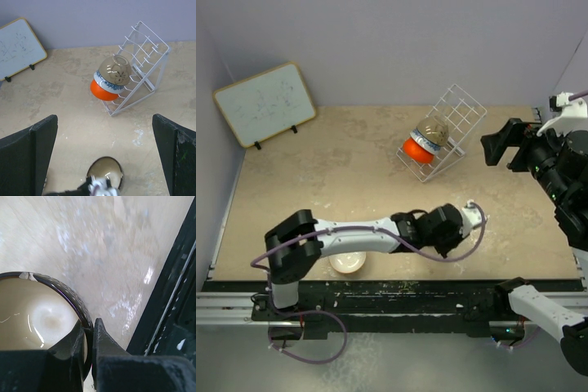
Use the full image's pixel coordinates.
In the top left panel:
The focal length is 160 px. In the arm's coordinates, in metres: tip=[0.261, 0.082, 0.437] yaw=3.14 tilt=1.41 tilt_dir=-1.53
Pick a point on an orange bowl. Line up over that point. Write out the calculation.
Orange bowl: pixel (103, 93)
Spot straight below the gripper: (141, 167)
Offset right in the picture ≈ -0.087 m
Offset up in the picture ≈ 0.219 m
Picture right, in the arm's axes = (cos(yaw), sin(yaw)) = (cos(3.14), sin(3.14)) = (-1.000, 0.002)
Picture up, in the arm's axes = (-sin(yaw), cos(yaw)) = (-0.002, -1.000)
Move = offset right × picture right + offset up × picture up = -0.087 × (-1.000, 0.002) + 0.219 × (-0.002, -1.000) = (0.087, -0.219) m
New position = tip + move = (0.261, 0.082) + (0.087, -0.219) = (0.348, -0.137) m
Length of the move = √(0.087² + (-0.219)²) = 0.236 m
Lined up before the move (within 0.02 m)? 0.236 ≥ 0.02, so no
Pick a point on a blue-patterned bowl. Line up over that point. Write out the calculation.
Blue-patterned bowl: pixel (109, 85)
Spot straight below the gripper: (141, 167)
Offset right in the picture ≈ -0.064 m
Offset up in the picture ≈ 0.229 m
Picture right, in the arm's axes = (cos(yaw), sin(yaw)) = (cos(3.14), sin(3.14)) = (-1.000, 0.002)
Picture up, in the arm's axes = (-sin(yaw), cos(yaw)) = (-0.002, -1.000)
Move = offset right × picture right + offset up × picture up = -0.064 × (-1.000, 0.002) + 0.229 × (-0.002, -1.000) = (0.064, -0.229) m
New position = tip + move = (0.261, 0.082) + (0.064, -0.229) = (0.325, -0.147) m
Length of the move = √(0.064² + (-0.229)²) = 0.238 m
Lined up before the move (within 0.02 m)? 0.238 ≥ 0.02, so no
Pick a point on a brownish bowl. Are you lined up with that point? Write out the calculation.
Brownish bowl: pixel (115, 69)
Spot straight below the gripper: (141, 167)
Offset right in the picture ≈ -0.034 m
Offset up in the picture ≈ 0.259 m
Picture right, in the arm's axes = (cos(yaw), sin(yaw)) = (cos(3.14), sin(3.14)) = (-1.000, 0.002)
Picture up, in the arm's axes = (-sin(yaw), cos(yaw)) = (-0.002, -1.000)
Move = offset right × picture right + offset up × picture up = -0.034 × (-1.000, 0.002) + 0.259 × (-0.002, -1.000) = (0.033, -0.259) m
New position = tip + move = (0.261, 0.082) + (0.033, -0.259) = (0.294, -0.177) m
Length of the move = √(0.033² + (-0.259)²) = 0.261 m
Lined up (within 0.02 m)? 0.261 ≥ 0.02, so no
